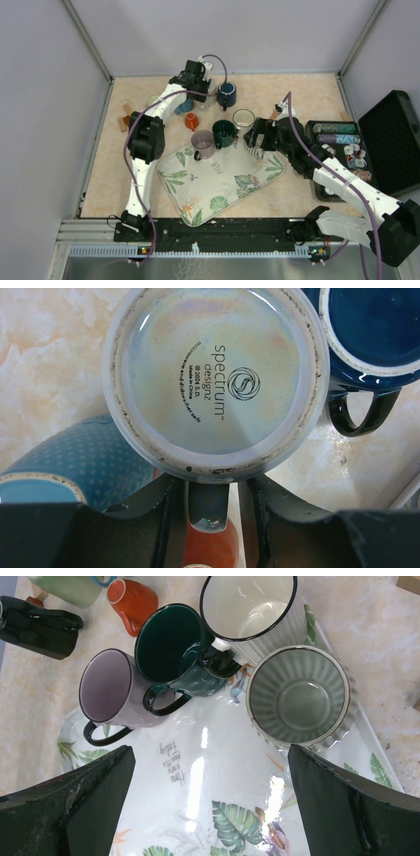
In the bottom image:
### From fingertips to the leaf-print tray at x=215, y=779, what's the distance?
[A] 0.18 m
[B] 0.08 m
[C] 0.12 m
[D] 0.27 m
A

